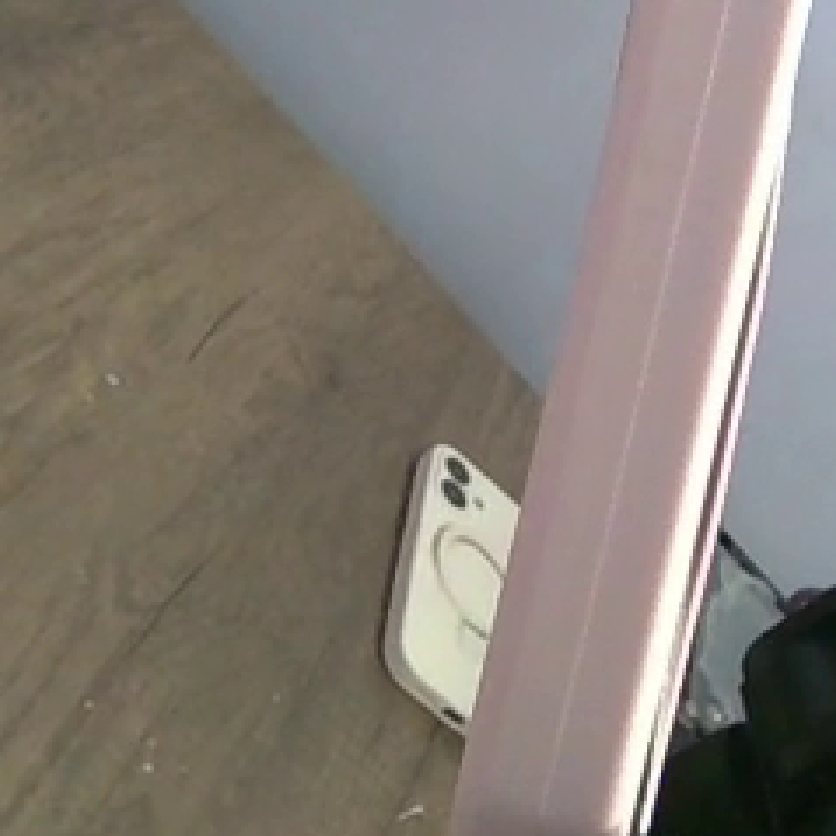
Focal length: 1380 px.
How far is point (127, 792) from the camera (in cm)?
42.1
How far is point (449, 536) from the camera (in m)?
0.617
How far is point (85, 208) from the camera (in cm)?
57.8
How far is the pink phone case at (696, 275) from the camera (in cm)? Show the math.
Real span: about 1.2 cm
Edge pixels: (585, 251), (759, 289)
Span in pixels = sqrt((759 - 585)^2 + (289 - 251)^2) = 178 px
Distance = focal length * real span / span in pixels = 1380 * 1.2 / 178 = 9.3 cm
